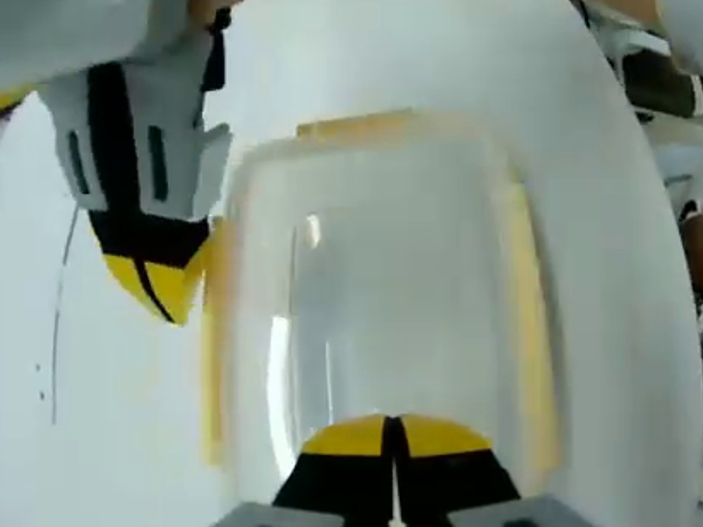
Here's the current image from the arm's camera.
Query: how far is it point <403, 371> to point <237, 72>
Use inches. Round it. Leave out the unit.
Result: 13
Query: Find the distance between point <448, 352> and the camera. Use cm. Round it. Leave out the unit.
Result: 20
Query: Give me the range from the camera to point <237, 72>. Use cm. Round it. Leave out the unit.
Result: 33
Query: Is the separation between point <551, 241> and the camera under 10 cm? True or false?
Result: false
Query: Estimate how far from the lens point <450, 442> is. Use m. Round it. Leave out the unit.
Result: 0.08
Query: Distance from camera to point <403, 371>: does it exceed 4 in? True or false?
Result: true
